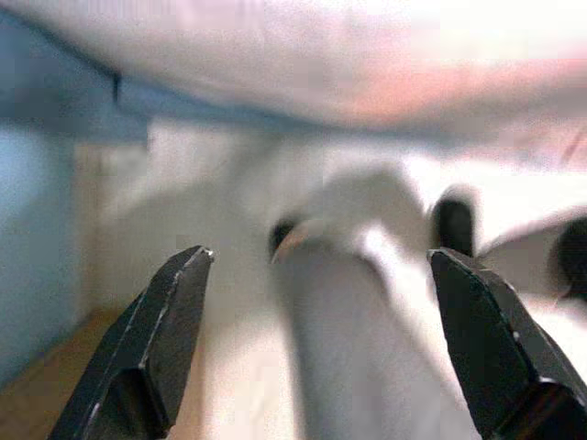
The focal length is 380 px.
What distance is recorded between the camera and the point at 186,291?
8.9cm

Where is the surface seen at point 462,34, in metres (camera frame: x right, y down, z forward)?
(0.083, -0.093, 0.185)

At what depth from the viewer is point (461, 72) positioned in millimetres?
207

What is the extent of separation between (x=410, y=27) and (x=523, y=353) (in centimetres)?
16.9

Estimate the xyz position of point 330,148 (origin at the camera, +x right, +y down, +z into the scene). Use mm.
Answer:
(58, -122, 632)

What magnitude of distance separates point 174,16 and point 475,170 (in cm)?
57.9

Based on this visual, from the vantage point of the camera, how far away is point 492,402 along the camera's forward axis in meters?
0.076

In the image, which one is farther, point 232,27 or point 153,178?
point 153,178

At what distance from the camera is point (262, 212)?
2.107 ft

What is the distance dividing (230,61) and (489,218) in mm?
565

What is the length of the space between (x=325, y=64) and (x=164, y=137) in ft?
1.541

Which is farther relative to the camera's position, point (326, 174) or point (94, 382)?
point (326, 174)

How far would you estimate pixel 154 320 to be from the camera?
0.245ft

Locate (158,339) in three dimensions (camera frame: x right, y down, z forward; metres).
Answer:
(-0.027, 0.023, 0.073)

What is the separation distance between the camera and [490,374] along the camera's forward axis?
0.077 metres

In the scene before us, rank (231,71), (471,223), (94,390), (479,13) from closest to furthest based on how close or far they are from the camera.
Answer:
(94,390) → (479,13) → (231,71) → (471,223)

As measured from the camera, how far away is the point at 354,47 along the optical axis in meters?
0.200

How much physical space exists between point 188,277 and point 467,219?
53.7cm

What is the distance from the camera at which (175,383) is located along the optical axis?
0.260 ft

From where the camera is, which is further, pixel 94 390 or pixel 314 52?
pixel 314 52

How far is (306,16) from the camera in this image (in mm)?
190

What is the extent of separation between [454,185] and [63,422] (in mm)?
668

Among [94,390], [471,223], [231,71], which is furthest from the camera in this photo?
[471,223]
